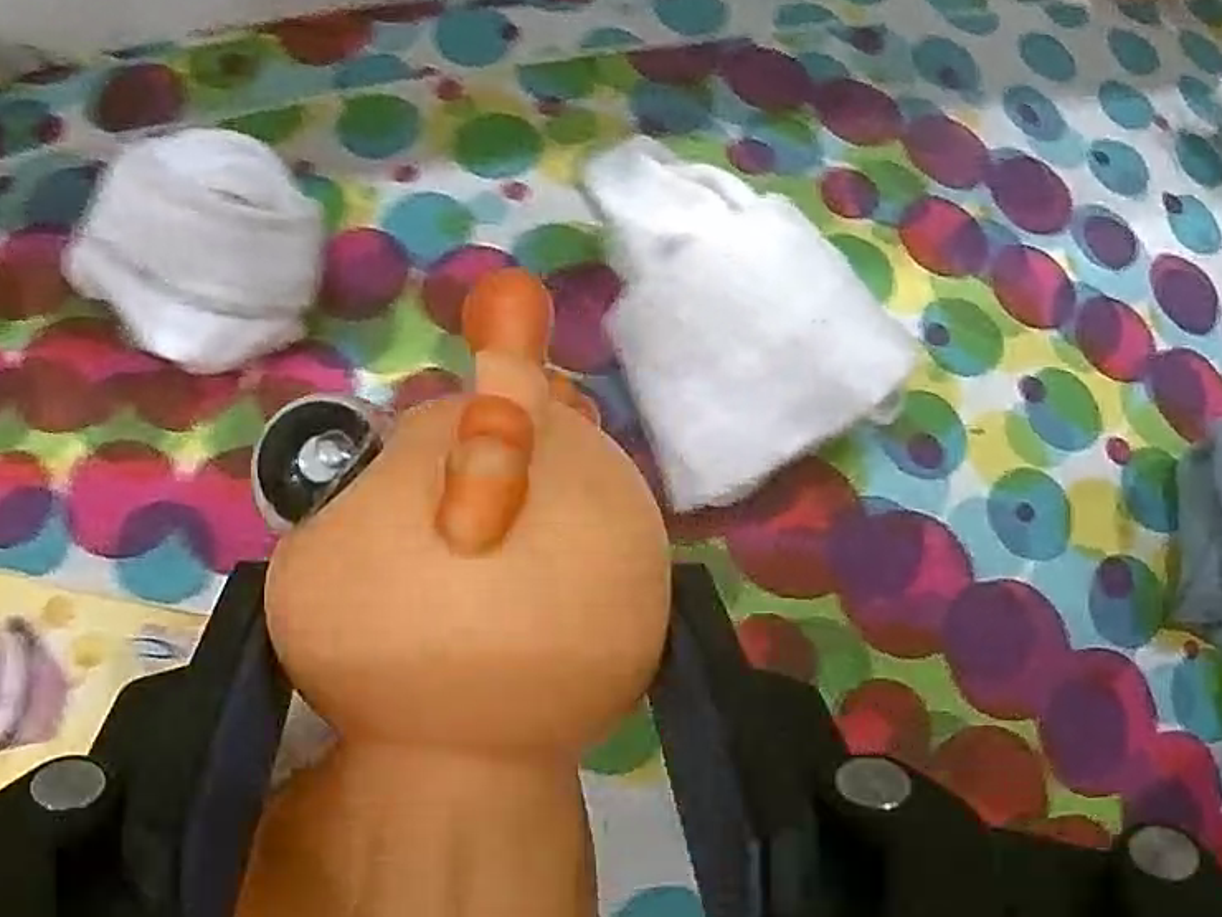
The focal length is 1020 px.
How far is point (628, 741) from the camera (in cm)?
19.6
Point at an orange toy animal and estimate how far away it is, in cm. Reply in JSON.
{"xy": [471, 613], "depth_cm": 9.2}
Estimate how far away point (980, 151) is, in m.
0.284
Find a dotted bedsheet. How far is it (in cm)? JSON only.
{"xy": [1122, 227], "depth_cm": 26.8}
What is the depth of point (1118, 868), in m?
0.061
